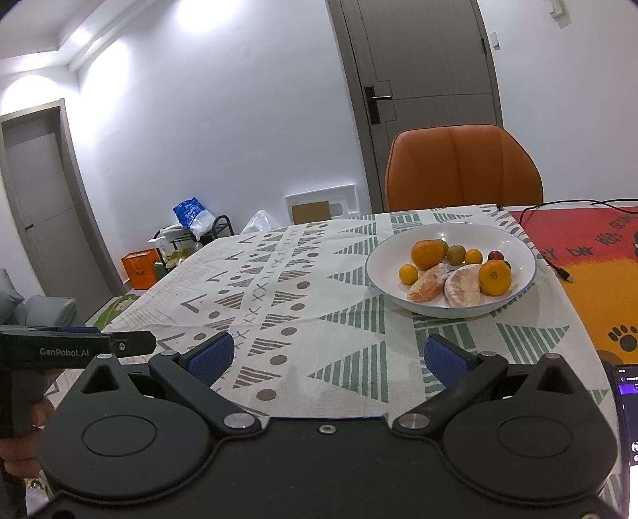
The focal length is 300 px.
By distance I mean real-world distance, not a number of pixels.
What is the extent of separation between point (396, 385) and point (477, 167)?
757mm

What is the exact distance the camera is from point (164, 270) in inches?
83.65

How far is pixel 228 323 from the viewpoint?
371mm

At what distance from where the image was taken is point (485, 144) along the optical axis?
737 mm

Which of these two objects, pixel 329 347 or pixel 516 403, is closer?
pixel 516 403

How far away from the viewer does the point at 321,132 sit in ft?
5.48

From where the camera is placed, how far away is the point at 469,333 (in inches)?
10.45

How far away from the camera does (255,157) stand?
1.82m

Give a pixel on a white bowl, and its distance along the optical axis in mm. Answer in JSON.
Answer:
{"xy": [398, 252], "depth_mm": 400}

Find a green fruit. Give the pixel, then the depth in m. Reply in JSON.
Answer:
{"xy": [455, 254], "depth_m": 0.360}

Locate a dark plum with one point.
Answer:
[494,255]

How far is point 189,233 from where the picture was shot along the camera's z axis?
200.7 cm

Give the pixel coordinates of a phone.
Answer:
(628, 411)

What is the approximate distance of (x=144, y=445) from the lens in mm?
41

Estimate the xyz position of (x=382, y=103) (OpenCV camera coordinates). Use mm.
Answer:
(313, -926, 1523)

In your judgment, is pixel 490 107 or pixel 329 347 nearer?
pixel 329 347

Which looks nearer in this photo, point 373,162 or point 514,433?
point 514,433

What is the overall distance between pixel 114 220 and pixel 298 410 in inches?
114.44

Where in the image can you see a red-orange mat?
(598, 271)

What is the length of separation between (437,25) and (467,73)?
0.34 metres

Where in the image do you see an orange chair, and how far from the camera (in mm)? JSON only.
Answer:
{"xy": [462, 167], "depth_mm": 780}

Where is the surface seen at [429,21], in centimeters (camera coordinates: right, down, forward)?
(59.0, -140.1, 122.1)

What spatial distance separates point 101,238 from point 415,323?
2915mm
